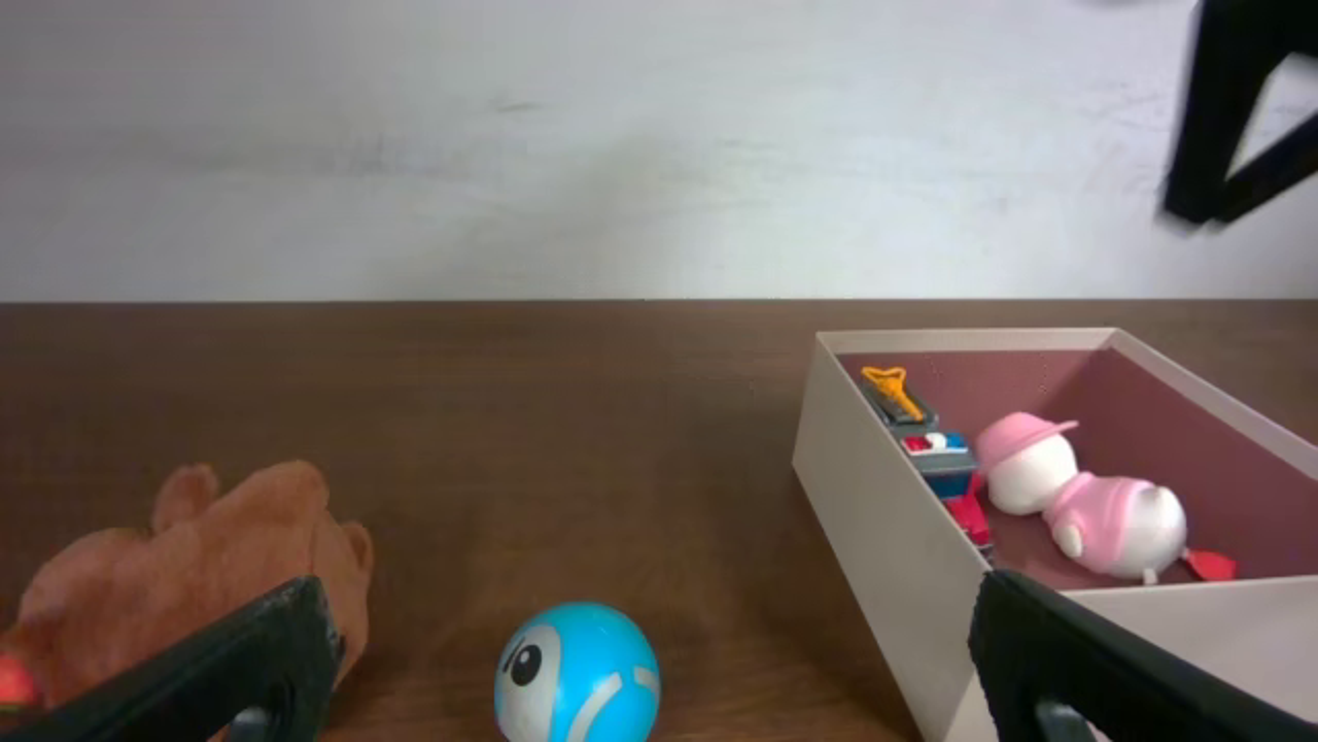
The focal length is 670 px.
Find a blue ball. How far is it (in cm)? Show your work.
Location: (579, 666)
Endpoints: (497, 672), (657, 672)
Apparent span = 657 - 497 = 160 px
Real span ≈ 5.5 cm
Distance from the camera = focal length × real span / apparent span = 670 × 5.5 / 160 = 23.0 cm
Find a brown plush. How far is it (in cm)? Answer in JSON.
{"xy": [134, 588], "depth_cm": 22.2}
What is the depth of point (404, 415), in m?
0.441
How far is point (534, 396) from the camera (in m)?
0.468
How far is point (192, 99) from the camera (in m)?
0.499
